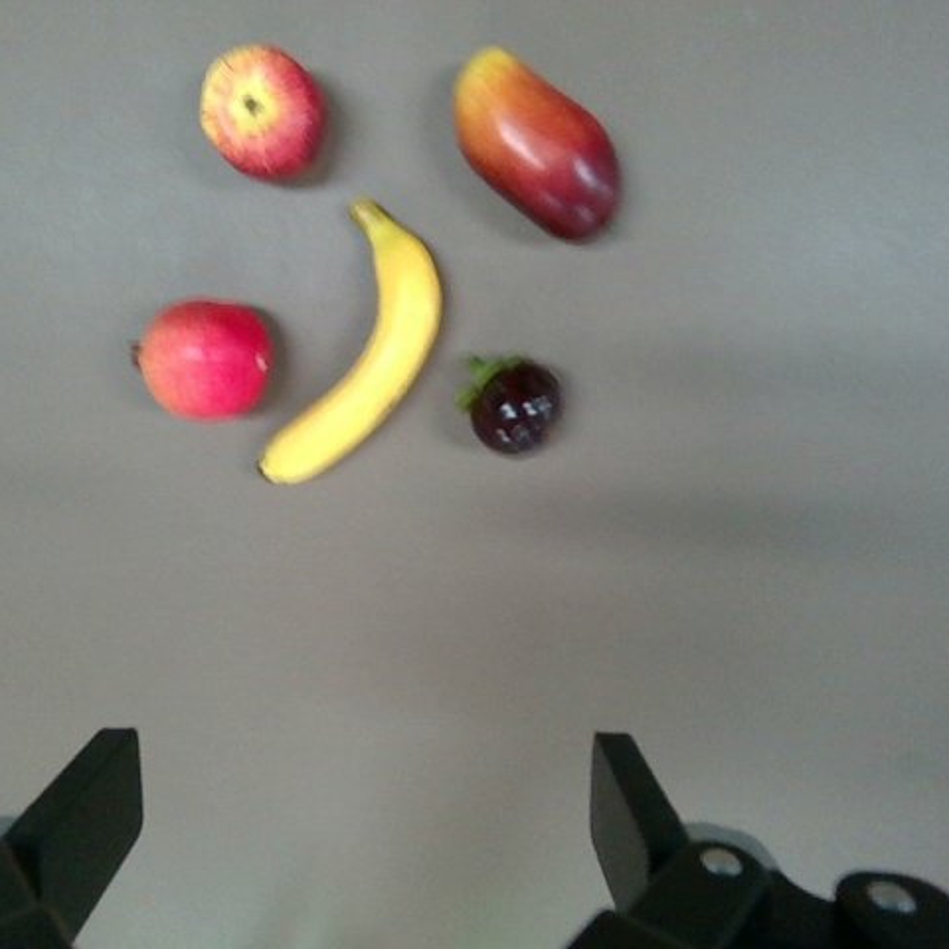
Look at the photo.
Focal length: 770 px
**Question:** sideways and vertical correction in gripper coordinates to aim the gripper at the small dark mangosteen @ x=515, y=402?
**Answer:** Right by 71 mm and up by 84 mm.

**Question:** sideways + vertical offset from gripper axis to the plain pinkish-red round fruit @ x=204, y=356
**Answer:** Left by 114 mm and up by 111 mm.

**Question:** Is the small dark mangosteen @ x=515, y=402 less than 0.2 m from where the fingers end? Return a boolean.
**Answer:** False

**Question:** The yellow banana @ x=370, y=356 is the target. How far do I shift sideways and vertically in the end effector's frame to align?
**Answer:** Left by 17 mm and up by 113 mm.

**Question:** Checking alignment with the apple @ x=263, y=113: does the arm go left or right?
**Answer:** Left.

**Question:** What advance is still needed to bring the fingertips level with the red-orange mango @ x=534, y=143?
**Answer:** 281 mm.

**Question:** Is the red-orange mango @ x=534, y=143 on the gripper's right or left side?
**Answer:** Right.

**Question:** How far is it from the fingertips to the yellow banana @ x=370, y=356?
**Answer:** 348 mm.

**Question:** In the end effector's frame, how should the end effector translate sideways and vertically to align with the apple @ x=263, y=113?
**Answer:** Left by 73 mm and up by 243 mm.

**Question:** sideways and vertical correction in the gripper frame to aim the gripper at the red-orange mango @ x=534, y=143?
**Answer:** Right by 77 mm and up by 227 mm.

